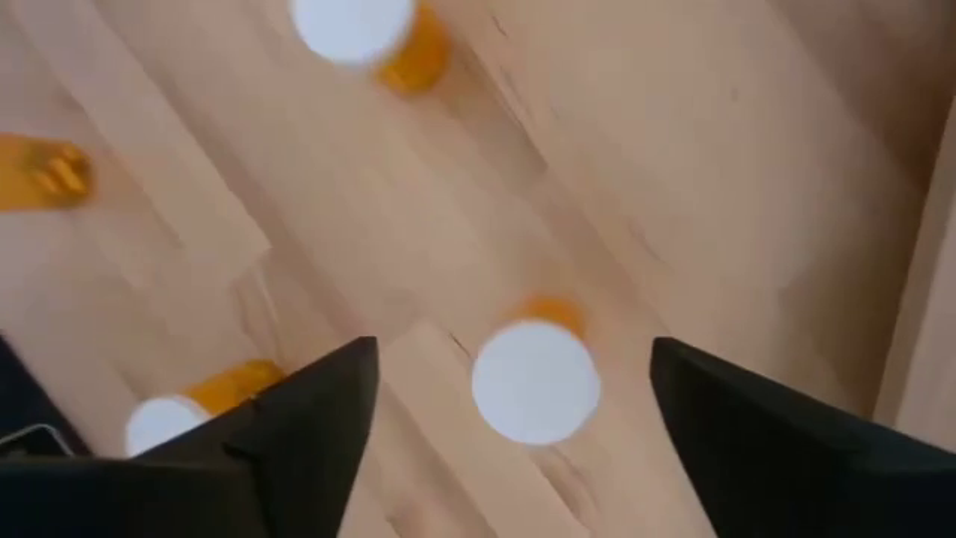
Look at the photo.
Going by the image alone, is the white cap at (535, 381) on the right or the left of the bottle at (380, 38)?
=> Right
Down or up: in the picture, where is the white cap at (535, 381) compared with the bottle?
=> Down
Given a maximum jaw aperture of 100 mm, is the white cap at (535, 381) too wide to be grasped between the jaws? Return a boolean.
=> False
